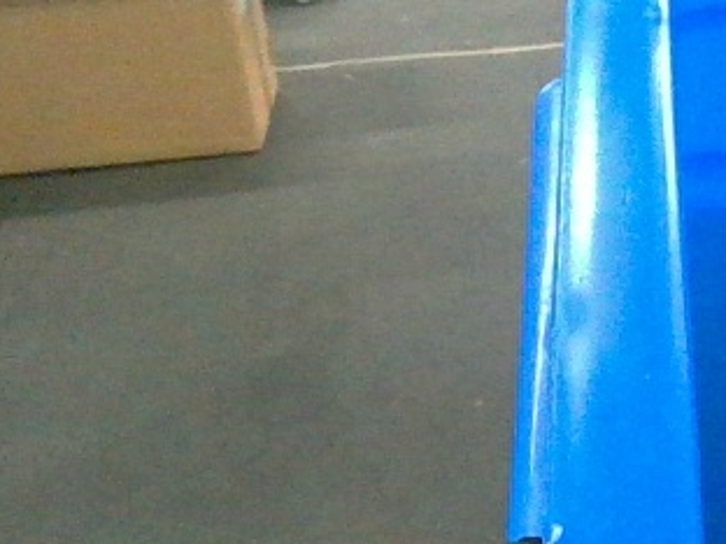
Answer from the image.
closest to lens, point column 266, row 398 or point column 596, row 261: point column 596, row 261
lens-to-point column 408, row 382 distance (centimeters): 63
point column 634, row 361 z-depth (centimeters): 10
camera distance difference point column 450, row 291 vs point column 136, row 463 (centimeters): 14
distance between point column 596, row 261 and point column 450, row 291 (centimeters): 63
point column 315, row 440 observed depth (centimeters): 58
